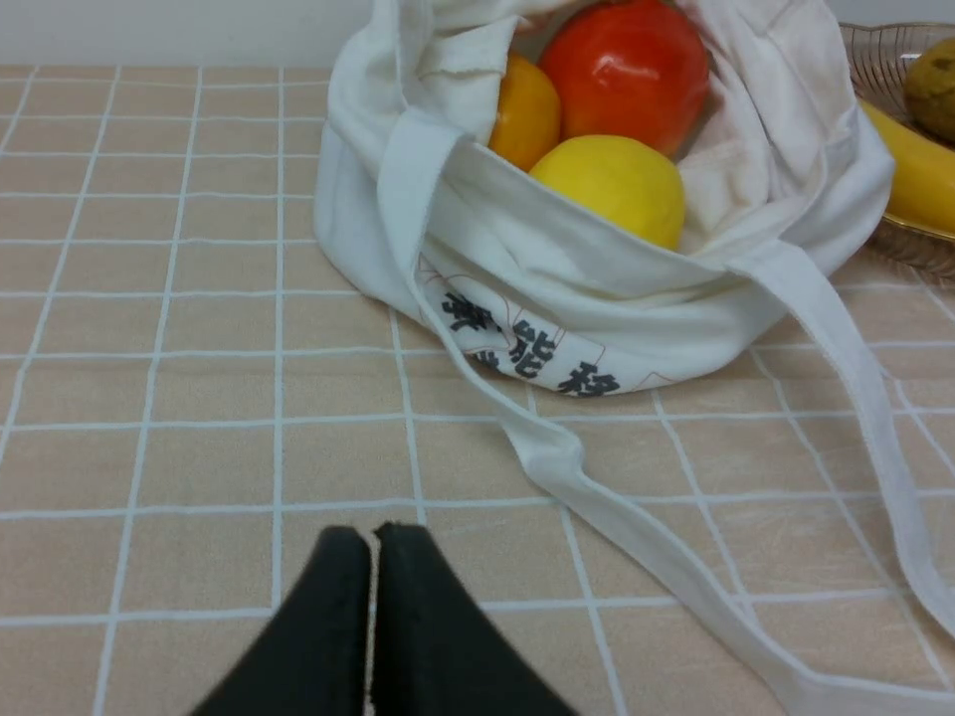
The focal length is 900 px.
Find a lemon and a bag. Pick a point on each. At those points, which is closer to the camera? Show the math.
Lemon: pixel (607, 172), depth ~ 33.2 cm
Bag: pixel (594, 314), depth ~ 30.1 cm
Depths: 30.1 < 33.2
Answer: bag
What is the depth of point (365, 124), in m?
0.309
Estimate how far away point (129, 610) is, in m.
0.260
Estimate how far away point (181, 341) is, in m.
0.349
